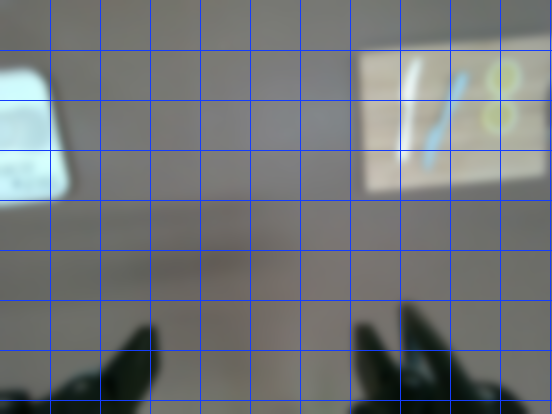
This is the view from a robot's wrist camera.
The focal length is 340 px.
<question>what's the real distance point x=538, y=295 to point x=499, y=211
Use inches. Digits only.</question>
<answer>7.6</answer>
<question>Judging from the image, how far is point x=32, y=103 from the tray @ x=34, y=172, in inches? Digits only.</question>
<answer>4.7</answer>
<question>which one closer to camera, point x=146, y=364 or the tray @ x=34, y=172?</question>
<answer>point x=146, y=364</answer>
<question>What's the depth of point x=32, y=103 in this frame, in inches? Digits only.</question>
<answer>22.3</answer>
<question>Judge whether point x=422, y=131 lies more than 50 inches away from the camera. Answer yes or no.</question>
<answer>no</answer>
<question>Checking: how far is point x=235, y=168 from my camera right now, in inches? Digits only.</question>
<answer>23.5</answer>
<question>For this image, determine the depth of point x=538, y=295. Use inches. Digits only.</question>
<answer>25.5</answer>
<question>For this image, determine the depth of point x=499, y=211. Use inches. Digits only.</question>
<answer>24.3</answer>
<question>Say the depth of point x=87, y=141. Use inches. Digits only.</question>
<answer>22.9</answer>
